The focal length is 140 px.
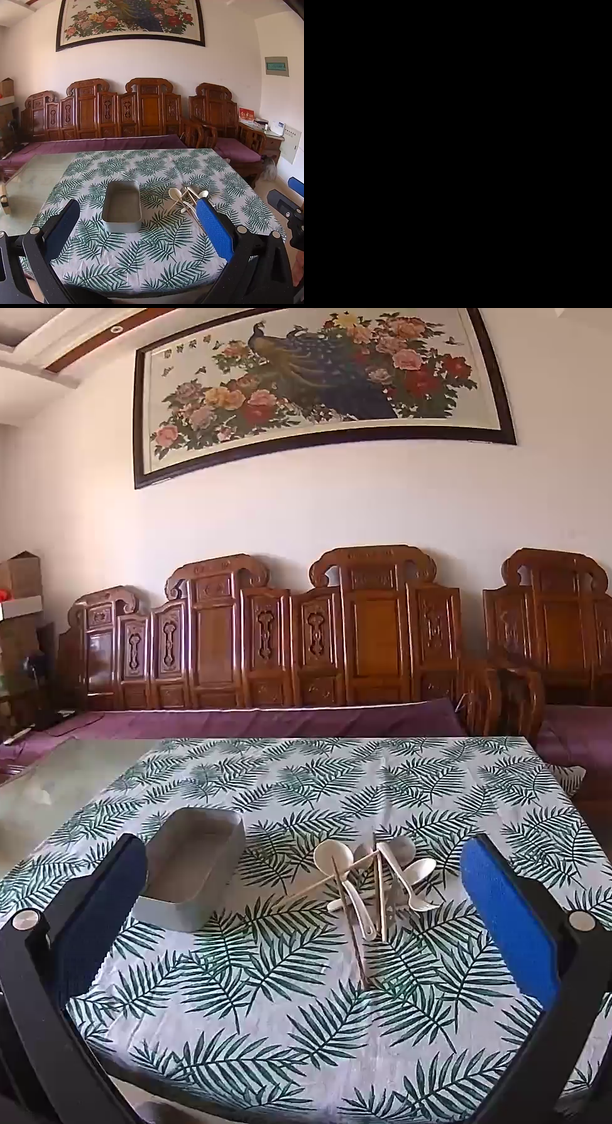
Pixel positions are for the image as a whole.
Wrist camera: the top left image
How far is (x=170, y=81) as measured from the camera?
147.9cm

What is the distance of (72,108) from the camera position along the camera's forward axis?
140.0 centimetres

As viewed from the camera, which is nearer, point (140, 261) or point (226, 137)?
point (140, 261)

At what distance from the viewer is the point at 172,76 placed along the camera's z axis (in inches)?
57.53

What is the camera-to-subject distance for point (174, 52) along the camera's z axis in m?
1.35

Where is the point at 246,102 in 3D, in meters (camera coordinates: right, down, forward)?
(1.317, -0.695, 1.599)

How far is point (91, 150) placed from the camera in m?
1.19

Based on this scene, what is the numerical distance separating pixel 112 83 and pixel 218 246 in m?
1.65

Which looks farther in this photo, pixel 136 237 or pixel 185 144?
pixel 185 144

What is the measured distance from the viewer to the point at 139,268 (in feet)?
0.90

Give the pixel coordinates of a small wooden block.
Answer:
[5, 199]

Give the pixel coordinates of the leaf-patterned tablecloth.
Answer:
[138, 252]

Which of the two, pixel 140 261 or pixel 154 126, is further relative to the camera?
pixel 154 126

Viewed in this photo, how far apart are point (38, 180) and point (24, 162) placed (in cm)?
66.7

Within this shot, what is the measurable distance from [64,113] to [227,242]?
177.1 cm

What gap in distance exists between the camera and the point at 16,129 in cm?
117.3

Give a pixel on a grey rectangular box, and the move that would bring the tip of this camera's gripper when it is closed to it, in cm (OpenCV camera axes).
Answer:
(121, 206), offset (-9.3, 15.5, 35.3)

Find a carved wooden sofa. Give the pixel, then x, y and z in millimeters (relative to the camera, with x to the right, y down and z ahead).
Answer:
(114,121), at (-394, -325, 1483)

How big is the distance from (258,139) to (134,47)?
167.1 centimetres

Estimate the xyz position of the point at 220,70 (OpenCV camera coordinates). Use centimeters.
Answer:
(88.0, -101.9, 145.2)

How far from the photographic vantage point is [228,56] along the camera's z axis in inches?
54.14
